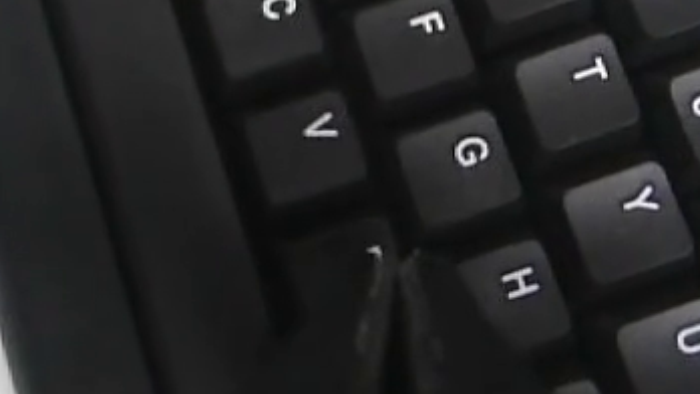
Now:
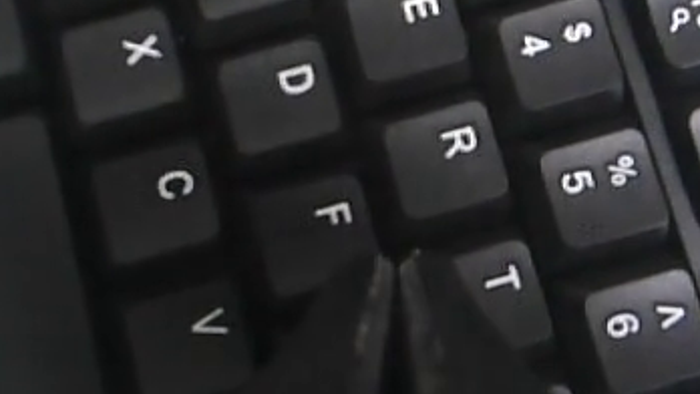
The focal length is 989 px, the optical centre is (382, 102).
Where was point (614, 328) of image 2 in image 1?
[694, 106]
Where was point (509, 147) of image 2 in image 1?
out of view
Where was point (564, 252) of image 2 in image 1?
[642, 41]
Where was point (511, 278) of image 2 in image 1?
[594, 68]
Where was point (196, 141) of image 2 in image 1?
out of view
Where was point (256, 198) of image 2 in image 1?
[352, 12]
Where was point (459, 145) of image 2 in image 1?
out of view
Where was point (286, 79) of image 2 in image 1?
out of view
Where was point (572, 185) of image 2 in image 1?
out of view
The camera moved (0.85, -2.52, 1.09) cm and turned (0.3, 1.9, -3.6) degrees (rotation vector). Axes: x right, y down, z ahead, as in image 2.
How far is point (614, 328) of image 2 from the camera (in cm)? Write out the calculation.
Match in image 1: (694, 106)
Lens distortion: small
With the camera's turn undone = (694, 106) rotated by (-0.3, -1.9, 3.6) degrees = (657, 129)
Parallax in y = 129 - 328 = -199 px
Pixels from centre = 129 - 102 = 27 px
Depth = (focal length * move down - pixels from centre * move ahead) / parallax = (989 * (-2.52) - 27 * 1.09) / (-199) = (-2492.28 - 29.43) / (-199) = -2521.71 / (-199) = 12.7 cm
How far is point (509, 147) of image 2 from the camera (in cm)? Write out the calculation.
Match in image 1: out of view, so can't triangulate
Depth by eye ≈ 13.4 cm
